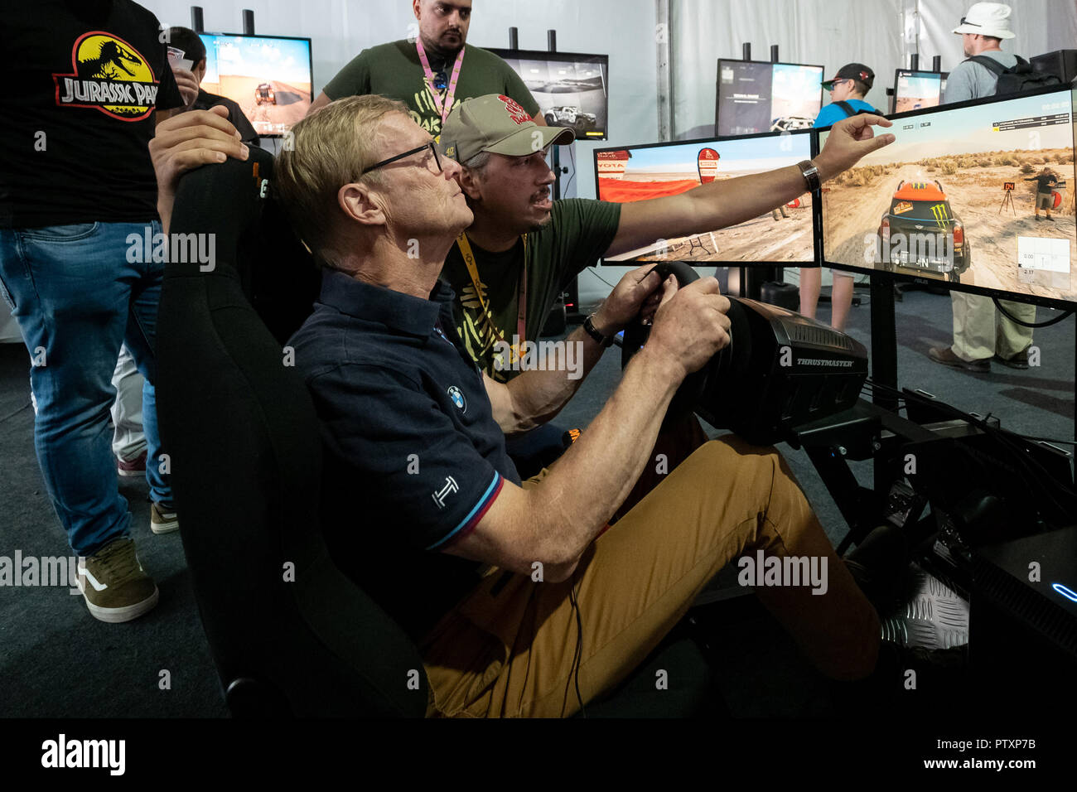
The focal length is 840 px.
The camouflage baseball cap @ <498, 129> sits 5ft from the camera.
